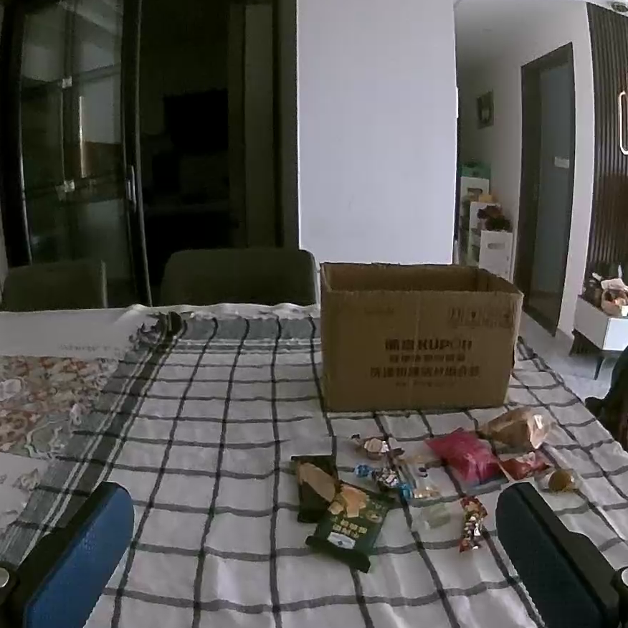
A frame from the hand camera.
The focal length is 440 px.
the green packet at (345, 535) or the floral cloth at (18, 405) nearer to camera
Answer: The green packet is nearer the lens.
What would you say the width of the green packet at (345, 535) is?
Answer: 47 mm or so.
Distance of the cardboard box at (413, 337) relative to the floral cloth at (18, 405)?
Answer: About 547 mm apart.
